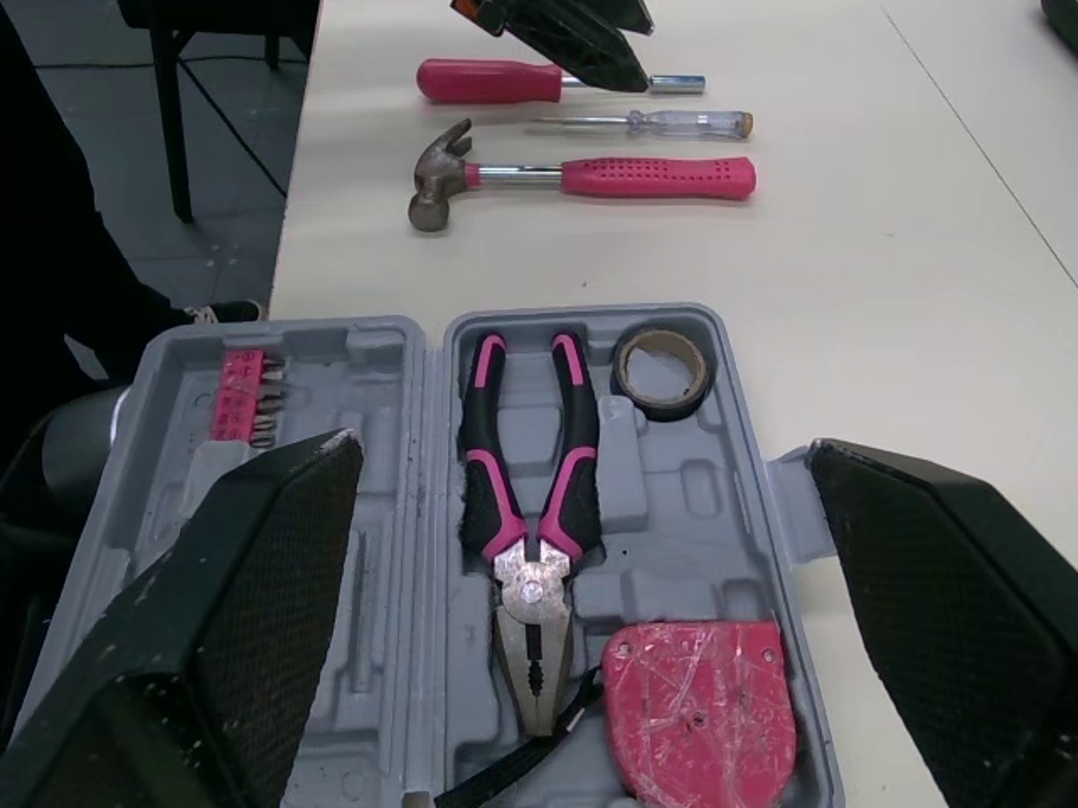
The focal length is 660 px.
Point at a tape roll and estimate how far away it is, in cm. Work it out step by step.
Pixel: (652, 340)
Edge pixels: (617, 343), (702, 400)
Span in the image = √((702 − 617)² + (400 − 343)²) = 102 px
Actual span ≈ 4.3 cm
Distance from the camera = focal length × actual span ÷ span in the image = 660 × 4.3 ÷ 102 = 27.8 cm
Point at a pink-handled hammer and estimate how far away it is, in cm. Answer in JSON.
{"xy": [443, 175], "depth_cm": 33.9}
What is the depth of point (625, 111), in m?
0.388
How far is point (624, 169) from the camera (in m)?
0.337
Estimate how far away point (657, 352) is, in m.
0.283
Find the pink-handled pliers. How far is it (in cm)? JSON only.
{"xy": [533, 638], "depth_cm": 21.0}
